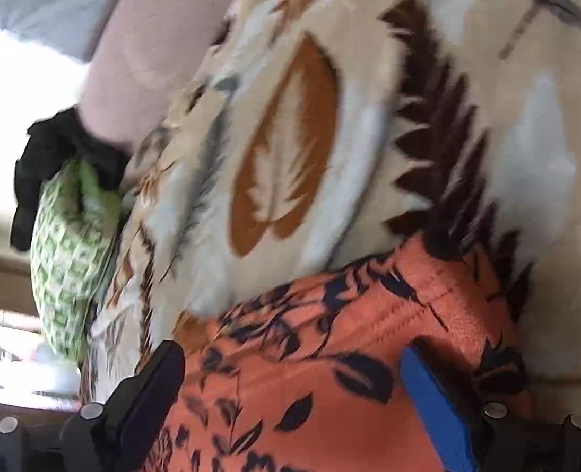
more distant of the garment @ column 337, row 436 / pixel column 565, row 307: garment @ column 337, row 436
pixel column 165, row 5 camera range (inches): 13.4
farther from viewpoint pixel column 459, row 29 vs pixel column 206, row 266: pixel column 206, row 266
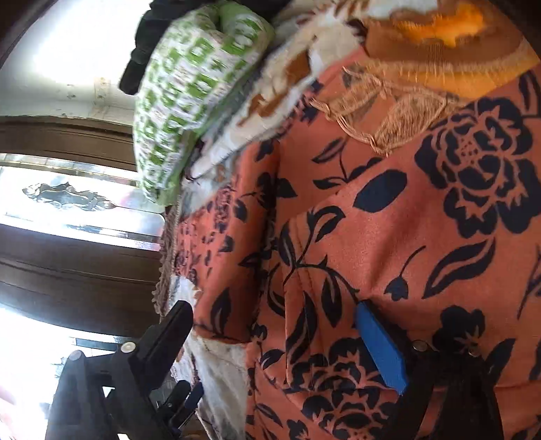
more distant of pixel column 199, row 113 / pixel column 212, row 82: pixel column 199, row 113
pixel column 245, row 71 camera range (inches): 10.4
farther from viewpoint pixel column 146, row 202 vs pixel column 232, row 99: pixel column 146, row 202
